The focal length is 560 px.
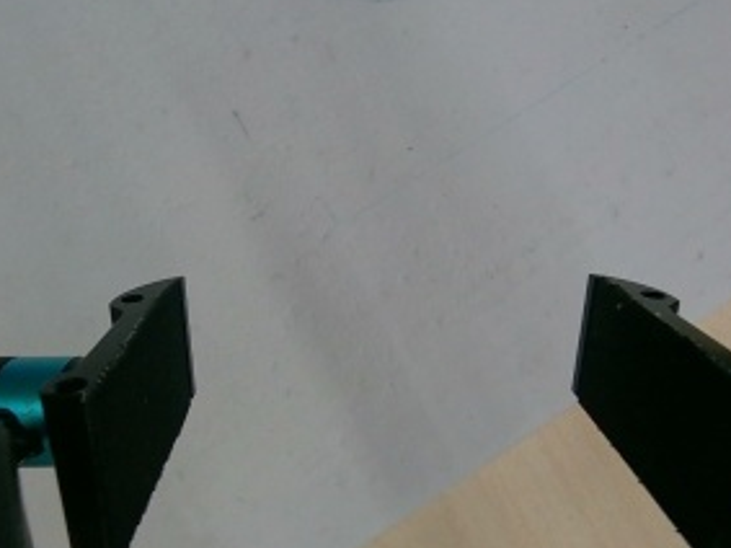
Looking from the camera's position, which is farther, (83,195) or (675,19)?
(675,19)

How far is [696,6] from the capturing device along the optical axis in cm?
27.7

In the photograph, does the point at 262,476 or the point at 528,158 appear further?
the point at 528,158

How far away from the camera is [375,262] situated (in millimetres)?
246

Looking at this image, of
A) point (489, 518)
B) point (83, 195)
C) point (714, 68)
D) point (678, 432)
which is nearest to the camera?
point (678, 432)

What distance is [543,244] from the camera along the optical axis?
25.9cm

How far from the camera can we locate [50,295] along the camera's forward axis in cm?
22.4

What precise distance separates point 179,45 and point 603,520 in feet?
0.94

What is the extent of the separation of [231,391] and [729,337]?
0.23 metres

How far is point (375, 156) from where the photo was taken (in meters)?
0.25

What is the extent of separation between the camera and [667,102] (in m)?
0.27

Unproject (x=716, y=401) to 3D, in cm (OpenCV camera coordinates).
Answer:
(4.5, 1.6, 7.5)

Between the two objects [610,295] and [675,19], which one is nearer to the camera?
[610,295]

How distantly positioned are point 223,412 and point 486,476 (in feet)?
0.40

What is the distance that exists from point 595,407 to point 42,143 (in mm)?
229

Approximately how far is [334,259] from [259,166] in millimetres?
52

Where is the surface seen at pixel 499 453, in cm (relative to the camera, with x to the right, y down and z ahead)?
(5.9, 8.0, 25.3)

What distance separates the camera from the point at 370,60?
250 millimetres

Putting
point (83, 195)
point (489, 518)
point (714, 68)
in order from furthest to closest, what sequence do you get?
point (714, 68) → point (489, 518) → point (83, 195)

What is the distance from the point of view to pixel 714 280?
0.892ft

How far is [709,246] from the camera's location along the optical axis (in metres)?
0.27

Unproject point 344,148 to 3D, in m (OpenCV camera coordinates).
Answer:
(-0.010, -0.055, 0.246)

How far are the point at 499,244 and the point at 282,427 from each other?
0.12 metres
